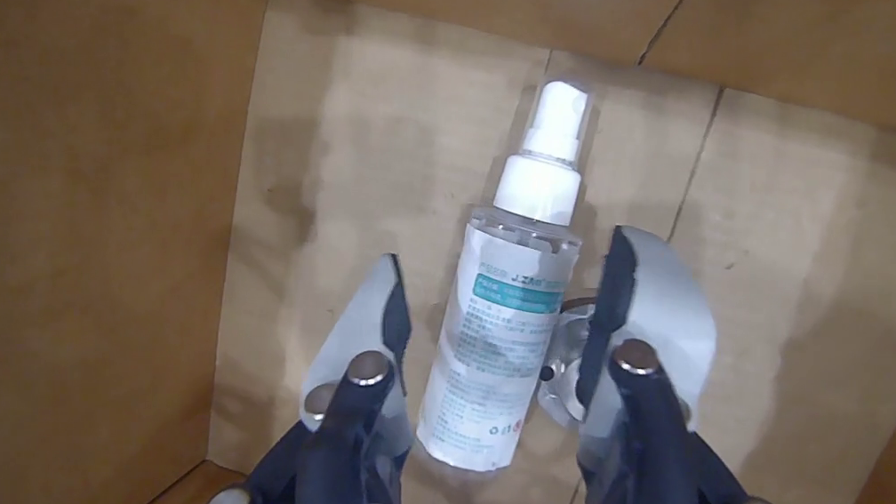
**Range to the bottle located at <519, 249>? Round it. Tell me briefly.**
The estimated depth of the bottle located at <519, 249> from the camera is 13cm.

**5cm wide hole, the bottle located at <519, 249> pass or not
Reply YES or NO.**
YES

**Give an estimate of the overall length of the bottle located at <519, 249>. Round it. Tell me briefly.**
Measured end to end, the bottle located at <519, 249> is approximately 13cm.

